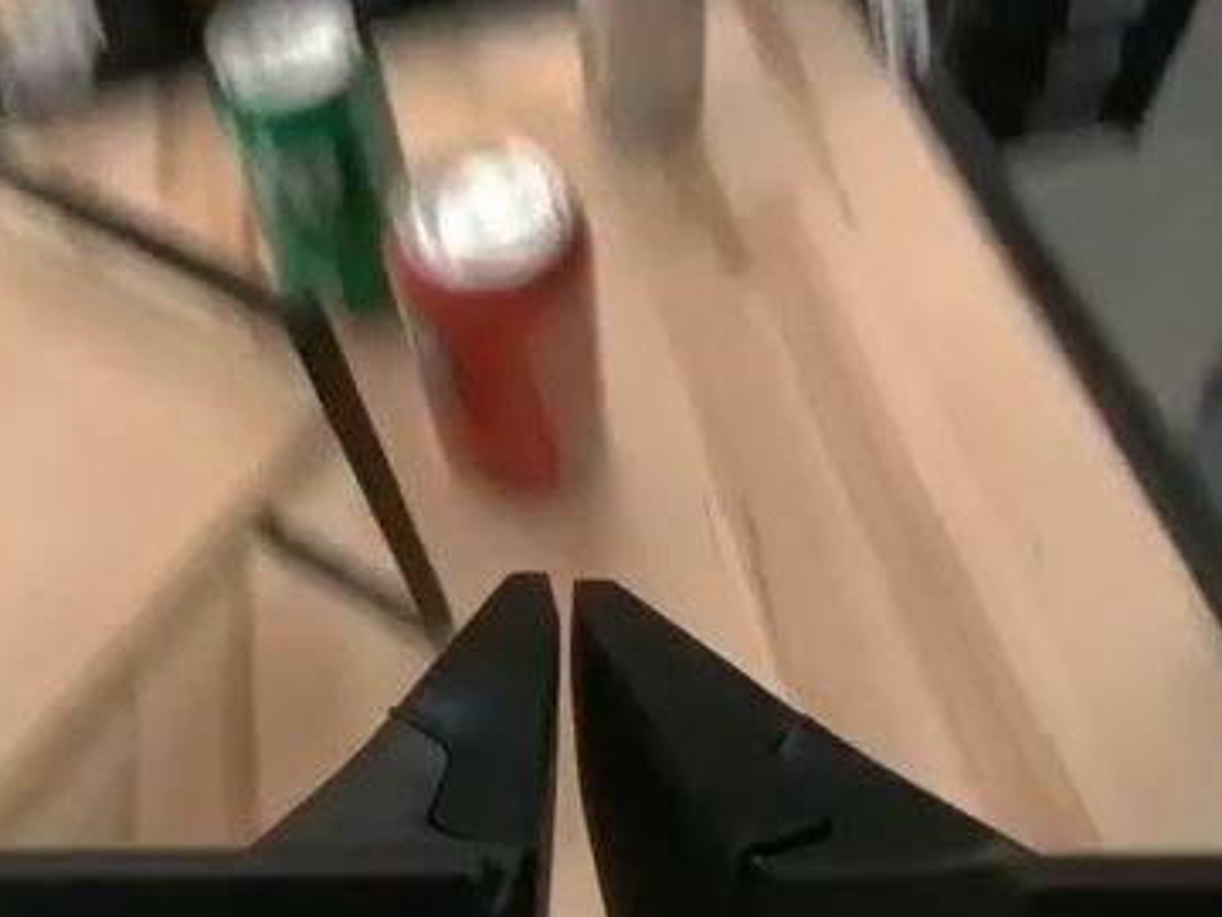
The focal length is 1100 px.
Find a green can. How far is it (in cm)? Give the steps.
Position in the image: (303, 103)
Edge pixels: (242, 169), (397, 130)
Span in pixels = √((397 − 242)² + (169 − 130)²) = 160 px
True span ≈ 6.0 cm
Depth = focal length × true span / span in pixels = 1100 × 6.0 / 160 = 41.2 cm
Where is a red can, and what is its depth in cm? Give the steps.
Position in the image: (493, 253)
Edge pixels: (414, 345), (592, 301)
Span in pixels = √((592 − 414)² + (345 − 301)²) = 183 px
True span ≈ 5.8 cm
Depth = focal length × true span / span in pixels = 1100 × 5.8 / 183 = 34.9 cm
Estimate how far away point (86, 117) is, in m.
0.593
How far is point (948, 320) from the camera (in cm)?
43.6
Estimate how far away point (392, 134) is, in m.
0.425
